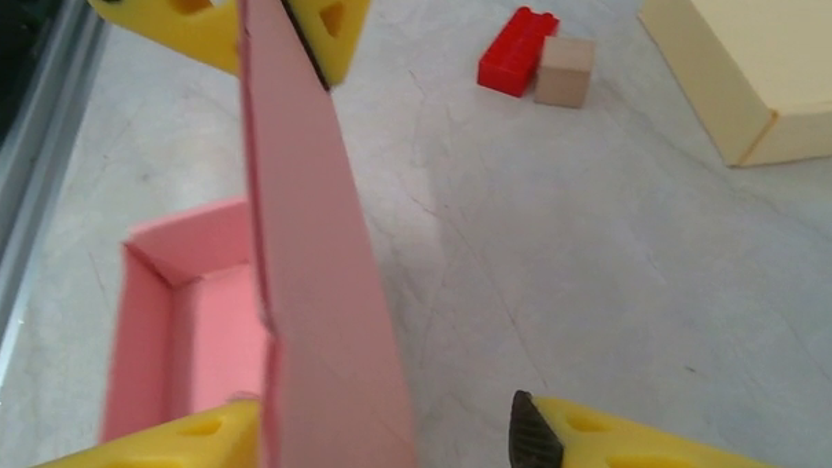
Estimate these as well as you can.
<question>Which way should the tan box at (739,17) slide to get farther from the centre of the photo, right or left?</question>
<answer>right</answer>
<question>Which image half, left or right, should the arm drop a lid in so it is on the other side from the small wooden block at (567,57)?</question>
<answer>left</answer>
